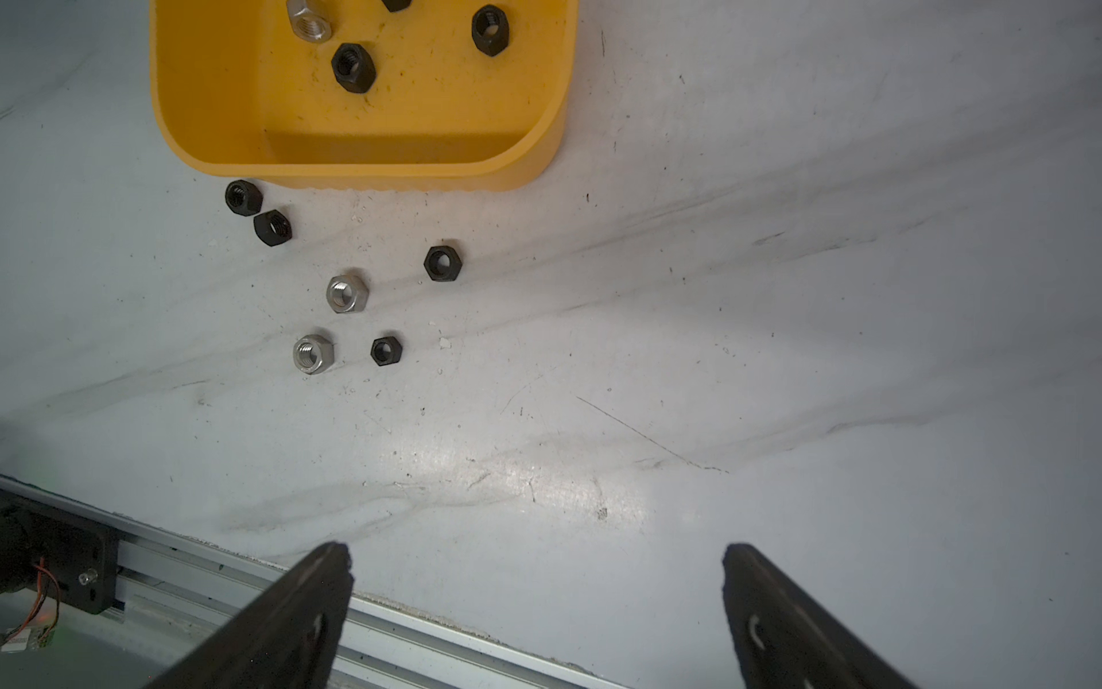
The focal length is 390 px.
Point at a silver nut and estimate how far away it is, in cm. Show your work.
Location: (346, 293)
Edges: (326, 295), (367, 291)
Size in the image = sqrt((367 - 326)^2 + (295 - 291)^2) = 41 px
True size ≈ 3.0 cm
Depth = focal length * true size / size in the image = 390 * 3.0 / 41 = 28.5 cm
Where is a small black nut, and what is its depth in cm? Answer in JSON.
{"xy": [243, 194], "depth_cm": 28.3}
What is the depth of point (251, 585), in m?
0.305
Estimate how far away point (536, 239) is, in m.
0.247
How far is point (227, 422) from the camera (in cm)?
30.1
